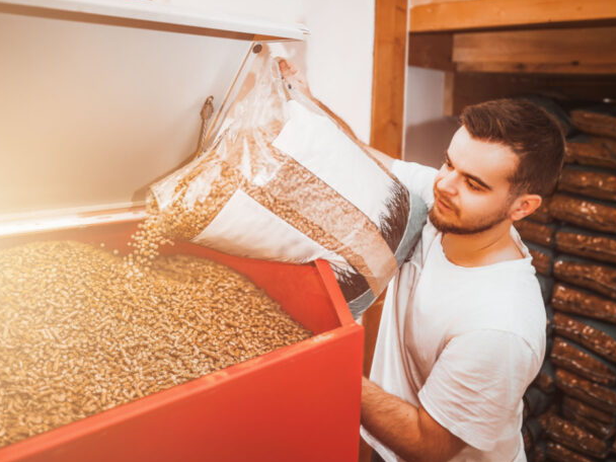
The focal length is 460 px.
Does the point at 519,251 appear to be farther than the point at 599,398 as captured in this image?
No

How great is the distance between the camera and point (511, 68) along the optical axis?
2.01 metres

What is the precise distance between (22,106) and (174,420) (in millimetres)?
691

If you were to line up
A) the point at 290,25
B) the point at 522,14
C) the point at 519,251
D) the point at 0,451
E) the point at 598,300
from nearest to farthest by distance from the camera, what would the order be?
the point at 0,451 → the point at 290,25 → the point at 519,251 → the point at 522,14 → the point at 598,300

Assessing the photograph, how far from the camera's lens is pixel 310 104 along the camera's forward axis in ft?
3.21

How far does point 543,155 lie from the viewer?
3.29 ft

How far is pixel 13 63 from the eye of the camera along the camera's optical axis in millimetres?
842

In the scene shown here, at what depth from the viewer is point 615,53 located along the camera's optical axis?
1680 mm

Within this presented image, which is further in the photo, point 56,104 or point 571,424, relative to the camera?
point 571,424

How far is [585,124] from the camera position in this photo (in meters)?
1.78

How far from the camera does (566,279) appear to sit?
1930 millimetres

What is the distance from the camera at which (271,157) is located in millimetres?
870

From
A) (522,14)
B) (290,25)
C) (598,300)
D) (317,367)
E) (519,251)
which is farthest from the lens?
(598,300)

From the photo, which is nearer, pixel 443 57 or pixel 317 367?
pixel 317 367

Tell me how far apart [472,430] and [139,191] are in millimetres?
1031

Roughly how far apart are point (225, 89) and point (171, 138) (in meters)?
0.18

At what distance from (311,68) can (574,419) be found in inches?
76.5

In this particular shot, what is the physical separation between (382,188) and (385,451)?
81 cm

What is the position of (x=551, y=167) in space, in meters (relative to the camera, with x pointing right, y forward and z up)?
(0.57, 1.04, 0.15)

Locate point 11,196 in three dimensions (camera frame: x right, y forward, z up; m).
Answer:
(-0.67, 1.11, 0.08)

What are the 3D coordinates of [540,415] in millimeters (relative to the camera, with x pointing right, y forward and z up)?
(1123, 2144, -892)

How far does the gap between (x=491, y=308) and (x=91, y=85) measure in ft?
3.12

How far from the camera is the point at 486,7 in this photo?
5.15ft
